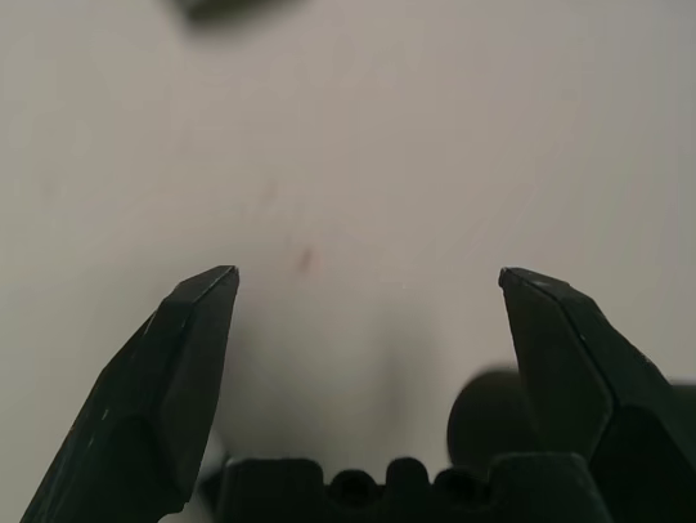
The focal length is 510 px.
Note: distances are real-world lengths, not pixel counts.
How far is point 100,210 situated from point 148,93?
0.144 ft

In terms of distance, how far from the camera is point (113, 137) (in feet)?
0.527

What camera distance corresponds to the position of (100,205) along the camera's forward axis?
157 millimetres

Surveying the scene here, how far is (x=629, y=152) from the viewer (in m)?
0.302

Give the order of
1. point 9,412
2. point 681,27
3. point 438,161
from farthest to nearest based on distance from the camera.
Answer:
point 681,27 → point 438,161 → point 9,412

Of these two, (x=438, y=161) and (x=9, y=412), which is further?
(x=438, y=161)

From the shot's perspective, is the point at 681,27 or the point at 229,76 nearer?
the point at 229,76

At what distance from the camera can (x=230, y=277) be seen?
118mm

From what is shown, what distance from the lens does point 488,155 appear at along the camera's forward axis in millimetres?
245

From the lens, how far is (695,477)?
2.69 inches

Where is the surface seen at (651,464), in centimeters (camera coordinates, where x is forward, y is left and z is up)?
(7.6, -4.4, -2.9)

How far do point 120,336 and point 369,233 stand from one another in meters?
0.102

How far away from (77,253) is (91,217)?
0.012 metres

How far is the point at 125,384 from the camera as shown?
78 mm

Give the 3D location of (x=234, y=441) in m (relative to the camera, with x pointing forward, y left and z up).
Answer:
(0.175, 0.039, -0.062)

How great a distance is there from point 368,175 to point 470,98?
73 mm

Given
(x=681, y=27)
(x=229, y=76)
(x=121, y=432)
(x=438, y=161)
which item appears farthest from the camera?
(x=681, y=27)

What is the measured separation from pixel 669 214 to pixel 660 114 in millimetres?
63

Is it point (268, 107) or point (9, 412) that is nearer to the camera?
point (9, 412)

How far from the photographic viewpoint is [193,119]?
0.175 m

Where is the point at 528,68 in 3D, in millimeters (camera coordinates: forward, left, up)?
(264, -93, 100)

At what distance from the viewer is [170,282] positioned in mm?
167

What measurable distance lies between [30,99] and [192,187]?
56 mm
